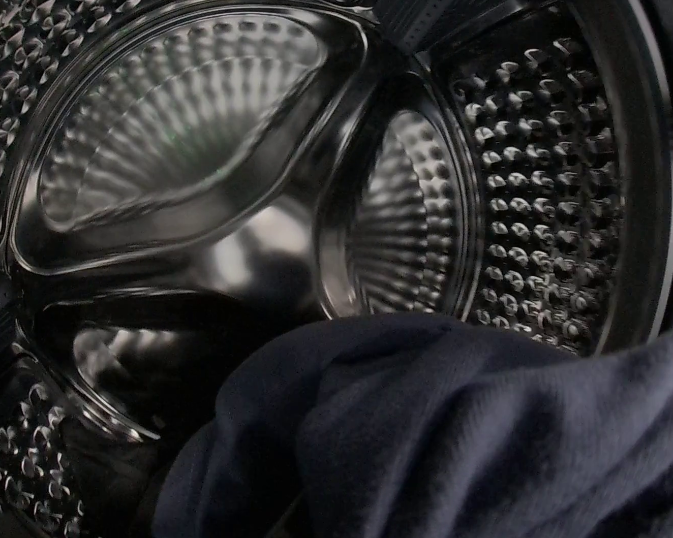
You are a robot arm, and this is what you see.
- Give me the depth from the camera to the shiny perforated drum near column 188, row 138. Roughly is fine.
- Estimated at 18 cm.
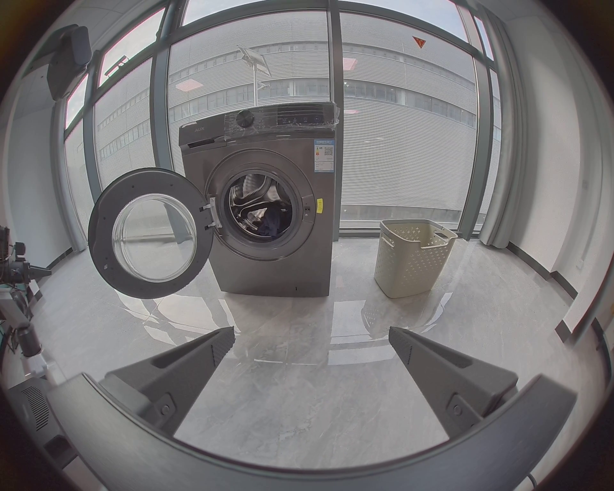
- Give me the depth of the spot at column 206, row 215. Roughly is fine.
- Estimated at 57 cm.
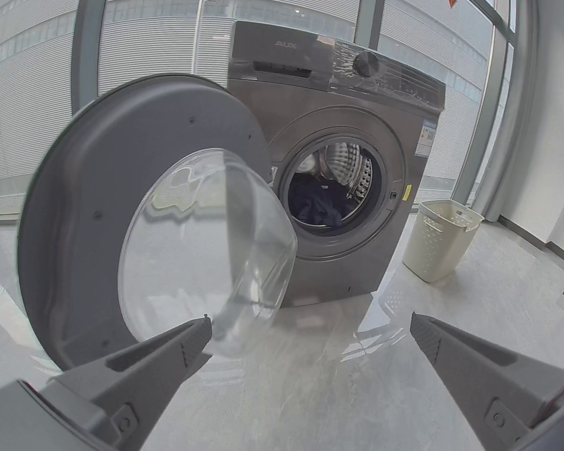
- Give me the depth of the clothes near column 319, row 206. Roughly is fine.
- Estimated at 69 cm.
